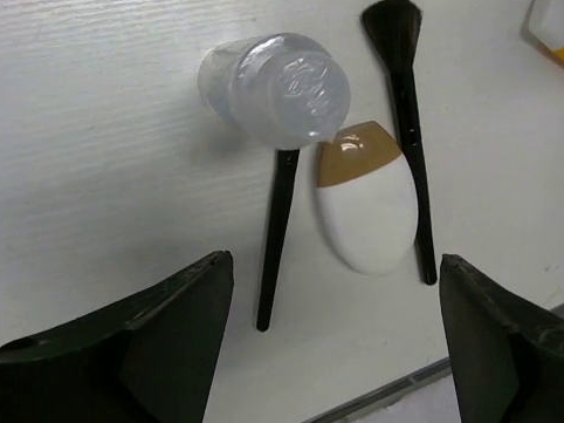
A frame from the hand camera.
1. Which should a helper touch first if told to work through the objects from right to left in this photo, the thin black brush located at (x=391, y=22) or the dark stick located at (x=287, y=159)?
the thin black brush
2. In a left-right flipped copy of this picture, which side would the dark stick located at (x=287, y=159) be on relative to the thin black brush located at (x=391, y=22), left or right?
right
